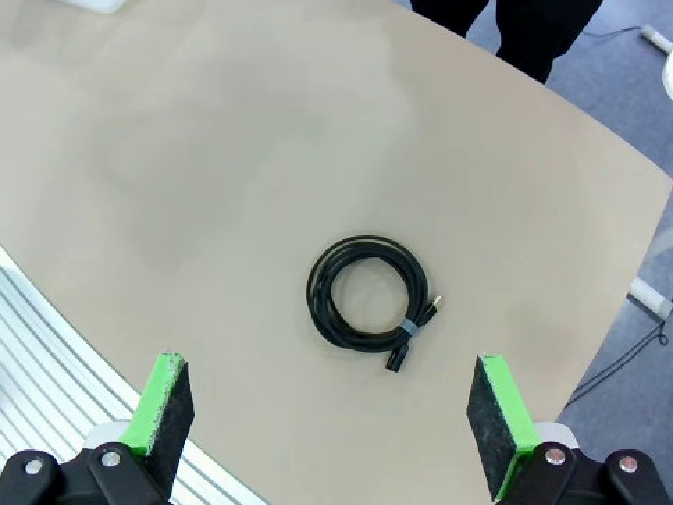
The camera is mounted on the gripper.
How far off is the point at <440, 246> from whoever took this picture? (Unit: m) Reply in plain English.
Depth: 0.556 meters.

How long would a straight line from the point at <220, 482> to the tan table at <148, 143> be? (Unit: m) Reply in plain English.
I get 0.467 meters.

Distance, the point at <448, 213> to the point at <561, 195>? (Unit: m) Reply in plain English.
Best guess: 0.143 meters.

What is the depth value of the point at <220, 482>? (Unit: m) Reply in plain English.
0.639 meters, roughly.

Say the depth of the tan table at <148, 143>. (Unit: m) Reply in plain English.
I'd estimate 0.613 meters.

